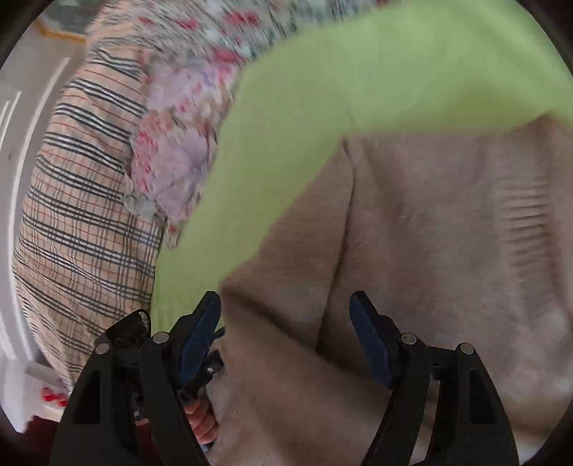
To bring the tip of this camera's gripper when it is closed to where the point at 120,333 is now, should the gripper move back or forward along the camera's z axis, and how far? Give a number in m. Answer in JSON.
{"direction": "forward", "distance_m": 0.035}

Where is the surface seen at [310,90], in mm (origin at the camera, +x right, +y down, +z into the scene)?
(25, -142, 177)

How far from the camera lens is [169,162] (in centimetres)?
41.2

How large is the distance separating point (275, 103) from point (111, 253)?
515mm

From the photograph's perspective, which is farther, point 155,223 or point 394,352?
point 155,223

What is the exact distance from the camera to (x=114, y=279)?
1.435ft

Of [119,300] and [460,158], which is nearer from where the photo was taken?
[460,158]

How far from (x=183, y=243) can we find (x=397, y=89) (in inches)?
16.24

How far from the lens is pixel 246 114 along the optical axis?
0.912ft

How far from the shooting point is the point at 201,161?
0.426 m

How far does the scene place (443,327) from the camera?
8.4cm

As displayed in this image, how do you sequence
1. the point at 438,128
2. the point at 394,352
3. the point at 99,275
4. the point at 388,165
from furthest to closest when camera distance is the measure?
the point at 99,275 → the point at 388,165 → the point at 438,128 → the point at 394,352

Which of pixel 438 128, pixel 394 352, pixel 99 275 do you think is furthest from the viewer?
pixel 99 275

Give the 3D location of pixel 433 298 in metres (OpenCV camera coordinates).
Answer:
(0.076, 0.031, 0.092)

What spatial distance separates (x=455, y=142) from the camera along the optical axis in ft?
0.273

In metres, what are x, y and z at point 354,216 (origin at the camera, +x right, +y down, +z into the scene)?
(0.045, -0.014, 0.138)

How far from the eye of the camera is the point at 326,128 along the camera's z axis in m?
0.162

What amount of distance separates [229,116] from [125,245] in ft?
1.351

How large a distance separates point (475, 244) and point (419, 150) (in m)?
0.060

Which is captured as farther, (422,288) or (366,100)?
(366,100)

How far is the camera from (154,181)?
0.434 m

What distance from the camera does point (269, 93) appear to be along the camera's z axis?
0.233 metres

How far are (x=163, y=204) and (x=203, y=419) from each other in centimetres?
47.1

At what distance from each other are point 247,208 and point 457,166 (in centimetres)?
20.8

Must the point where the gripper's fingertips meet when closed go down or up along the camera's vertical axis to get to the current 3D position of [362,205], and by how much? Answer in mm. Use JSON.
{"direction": "up", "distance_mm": 57}

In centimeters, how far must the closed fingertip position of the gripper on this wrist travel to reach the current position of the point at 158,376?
8.7

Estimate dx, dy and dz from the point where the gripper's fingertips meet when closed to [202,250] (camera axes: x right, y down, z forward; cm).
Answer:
(-12.5, -1.7, 19.0)
